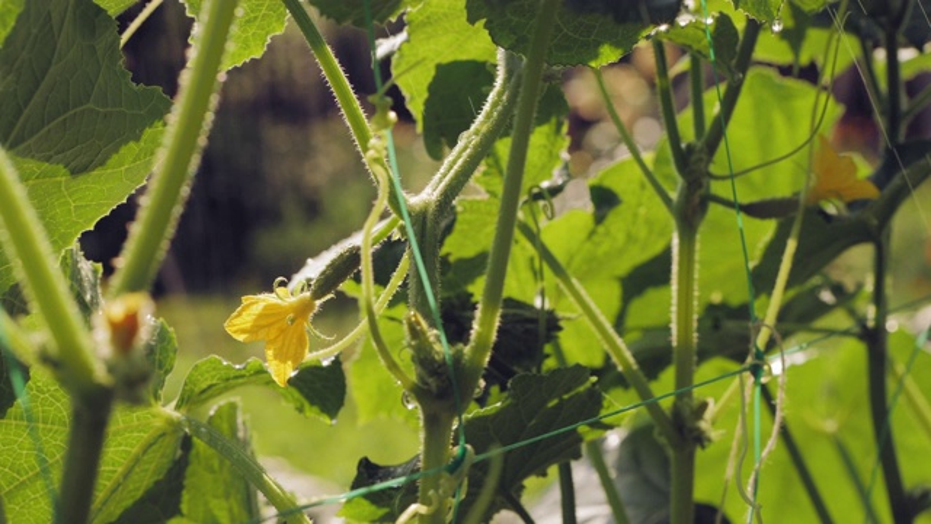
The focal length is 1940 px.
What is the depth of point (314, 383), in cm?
84.4
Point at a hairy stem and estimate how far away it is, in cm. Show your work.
Location: (605, 334)
Endpoints: (521, 223), (678, 438)
Size in pixels = √((678 − 521)² + (438 − 223)²) = 266 px
Actual size ≈ 11.3 cm
Depth = focal length × actual size / size in pixels = 1940 × 11.3 / 266 = 82.4 cm
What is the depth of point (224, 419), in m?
0.880
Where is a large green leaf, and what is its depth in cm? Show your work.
Location: (298, 390)
Endpoints: (185, 380), (345, 389)
Size in pixels = √((345 − 185)² + (389 − 380)²) = 160 px
Actual size ≈ 6.9 cm
Depth = focal length × actual size / size in pixels = 1940 × 6.9 / 160 = 83.7 cm
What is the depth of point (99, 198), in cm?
74.6
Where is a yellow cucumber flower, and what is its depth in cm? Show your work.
Location: (275, 326)
Endpoints: (266, 293), (287, 384)
Size in pixels = √((287 − 266)² + (384 − 293)²) = 93 px
Actual size ≈ 3.6 cm
Depth = focal length × actual size / size in pixels = 1940 × 3.6 / 93 = 75.1 cm
